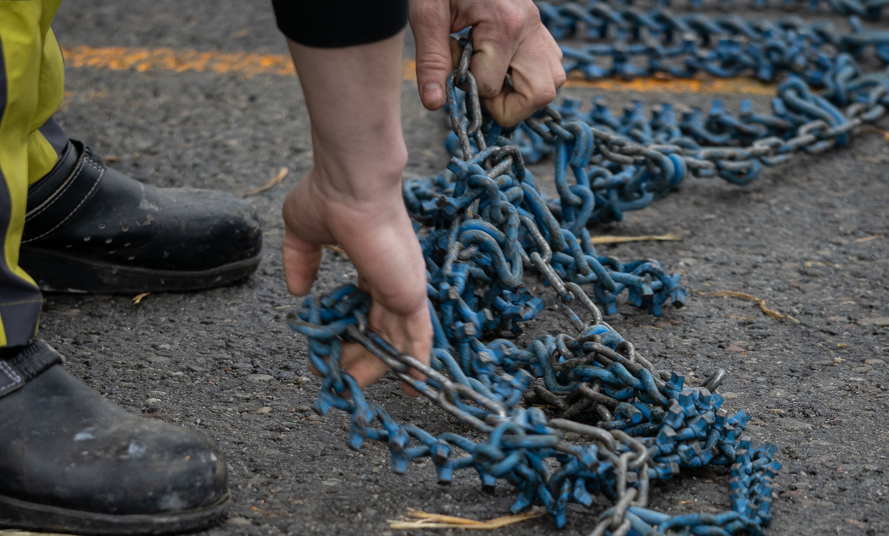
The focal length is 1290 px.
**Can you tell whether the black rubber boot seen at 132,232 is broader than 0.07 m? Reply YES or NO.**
YES

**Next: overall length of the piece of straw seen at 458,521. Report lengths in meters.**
0.12 m

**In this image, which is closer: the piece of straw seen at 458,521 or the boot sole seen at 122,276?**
the piece of straw

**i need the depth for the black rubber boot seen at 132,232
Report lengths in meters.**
1.22 m

